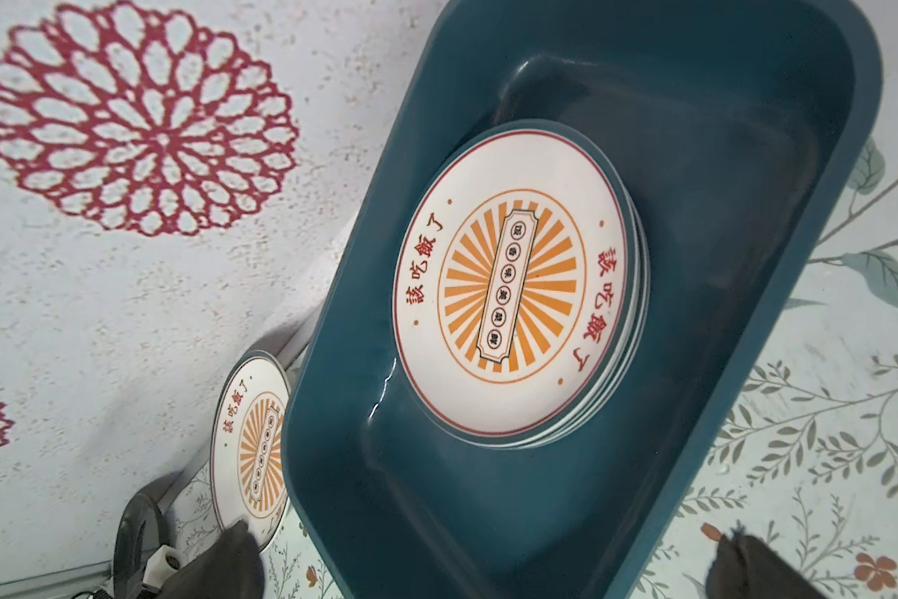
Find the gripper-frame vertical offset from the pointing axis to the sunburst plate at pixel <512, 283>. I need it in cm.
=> 3.6 down
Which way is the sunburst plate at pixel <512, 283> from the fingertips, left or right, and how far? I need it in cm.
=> 1.3 to the right
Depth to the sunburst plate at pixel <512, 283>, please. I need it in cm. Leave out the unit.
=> 28.4
